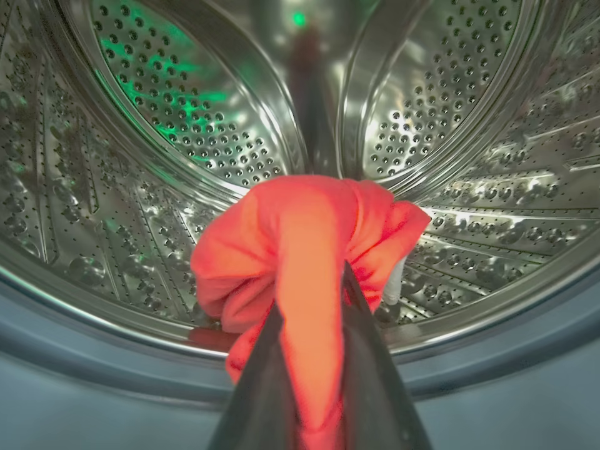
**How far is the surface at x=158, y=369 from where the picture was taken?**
About 178 mm

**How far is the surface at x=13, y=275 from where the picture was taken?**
About 158 mm

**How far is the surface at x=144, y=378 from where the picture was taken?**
About 171 mm

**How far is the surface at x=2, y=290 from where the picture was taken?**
About 150 mm

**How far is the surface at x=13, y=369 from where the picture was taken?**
About 138 mm

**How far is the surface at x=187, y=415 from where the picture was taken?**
About 164 mm

